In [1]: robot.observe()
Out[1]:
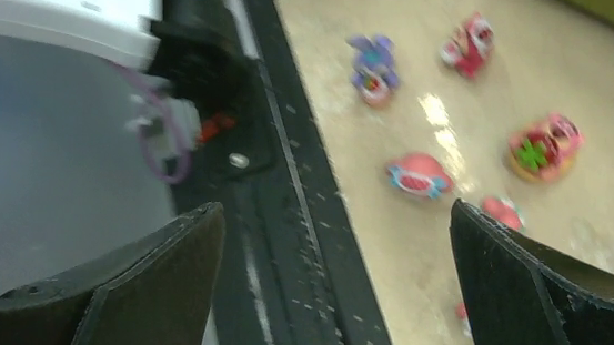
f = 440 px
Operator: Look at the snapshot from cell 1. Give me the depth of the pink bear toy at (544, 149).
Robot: Depth: 34.8 centimeters.
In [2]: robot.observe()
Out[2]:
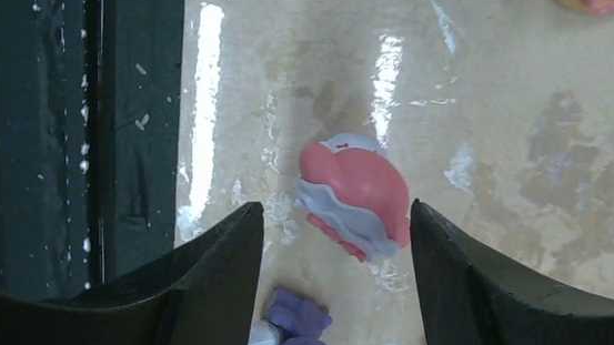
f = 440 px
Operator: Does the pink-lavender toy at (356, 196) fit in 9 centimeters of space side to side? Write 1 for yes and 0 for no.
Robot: 1
